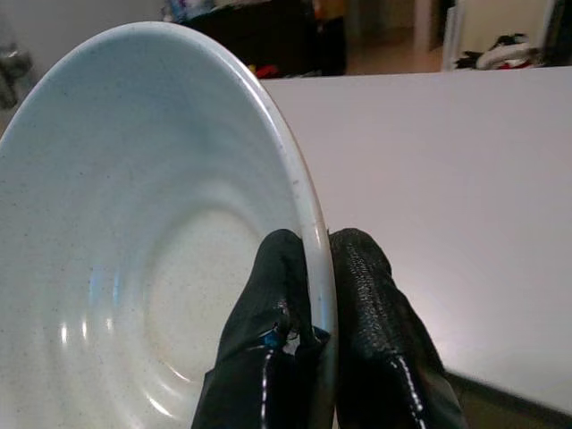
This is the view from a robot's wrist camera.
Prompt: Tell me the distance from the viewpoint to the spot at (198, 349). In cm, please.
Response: 13.0 centimeters

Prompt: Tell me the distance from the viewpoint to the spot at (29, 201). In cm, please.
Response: 15.1 centimeters

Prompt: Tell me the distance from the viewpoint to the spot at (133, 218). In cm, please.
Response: 15.0 centimeters

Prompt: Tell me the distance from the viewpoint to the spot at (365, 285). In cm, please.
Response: 6.7 centimeters

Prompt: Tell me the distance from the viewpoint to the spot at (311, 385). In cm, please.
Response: 6.1 centimeters

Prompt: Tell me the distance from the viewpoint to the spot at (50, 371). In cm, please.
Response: 14.6 centimeters

